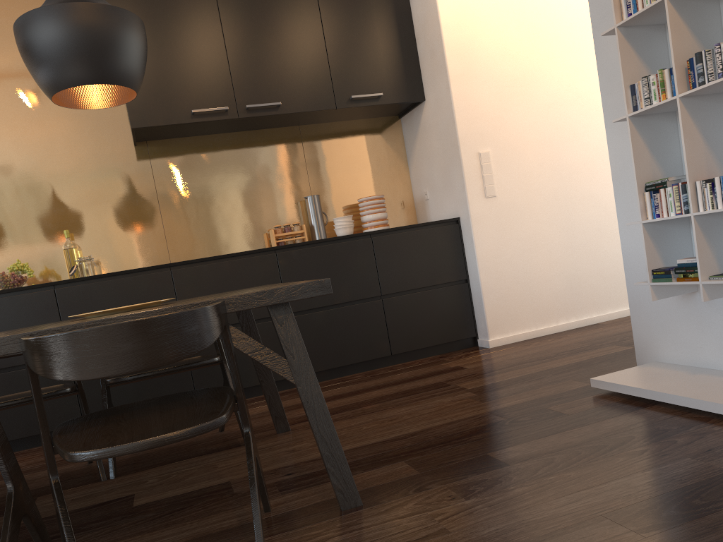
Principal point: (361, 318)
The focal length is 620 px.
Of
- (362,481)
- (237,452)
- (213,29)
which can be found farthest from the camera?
(213,29)

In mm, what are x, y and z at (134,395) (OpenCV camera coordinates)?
(-1309, 448, 3600)

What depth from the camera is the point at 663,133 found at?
2.37m

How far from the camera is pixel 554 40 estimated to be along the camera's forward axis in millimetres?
4208

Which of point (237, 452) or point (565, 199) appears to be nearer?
point (237, 452)

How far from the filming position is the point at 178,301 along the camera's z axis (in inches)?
92.0

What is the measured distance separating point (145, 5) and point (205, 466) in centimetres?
285

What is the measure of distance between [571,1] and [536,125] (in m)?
0.90

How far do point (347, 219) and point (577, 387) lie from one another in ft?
7.26

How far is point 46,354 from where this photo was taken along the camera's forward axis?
1362mm

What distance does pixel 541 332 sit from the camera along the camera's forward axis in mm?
4241

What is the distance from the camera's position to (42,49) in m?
1.94

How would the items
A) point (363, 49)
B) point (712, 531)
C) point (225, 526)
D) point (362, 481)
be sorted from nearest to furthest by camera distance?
1. point (712, 531)
2. point (225, 526)
3. point (362, 481)
4. point (363, 49)

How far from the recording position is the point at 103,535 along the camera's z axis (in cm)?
197

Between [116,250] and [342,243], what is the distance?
5.07 feet

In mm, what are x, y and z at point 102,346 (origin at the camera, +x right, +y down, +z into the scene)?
(-565, 63, 1364)

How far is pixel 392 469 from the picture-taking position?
2.11 metres

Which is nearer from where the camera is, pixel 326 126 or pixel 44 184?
pixel 44 184

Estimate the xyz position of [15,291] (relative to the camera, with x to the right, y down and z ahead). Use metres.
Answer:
(-1.89, -0.14, 3.42)

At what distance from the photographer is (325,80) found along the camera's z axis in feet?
13.5

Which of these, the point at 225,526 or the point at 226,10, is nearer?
the point at 225,526

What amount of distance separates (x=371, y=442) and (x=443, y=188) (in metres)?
2.39

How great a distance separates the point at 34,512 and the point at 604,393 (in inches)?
82.9
